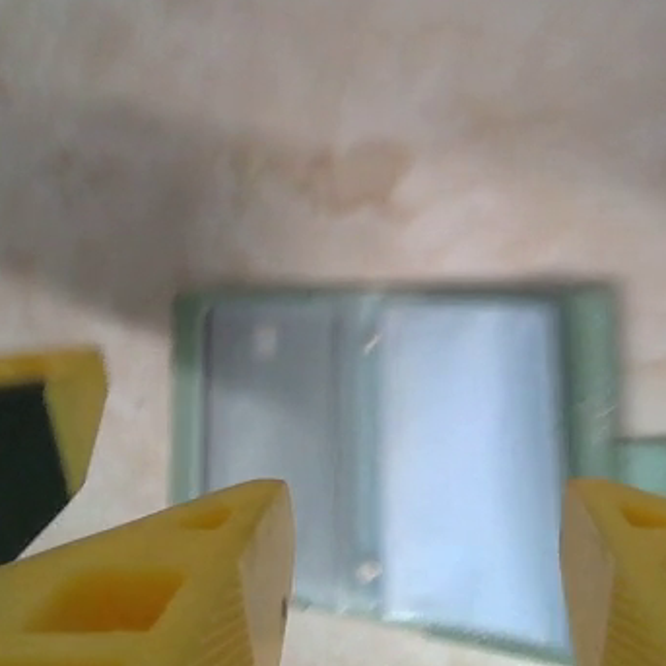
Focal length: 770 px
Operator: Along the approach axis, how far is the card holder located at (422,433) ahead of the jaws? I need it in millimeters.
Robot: 118 mm.
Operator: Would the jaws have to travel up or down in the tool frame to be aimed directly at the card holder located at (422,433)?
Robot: Down.
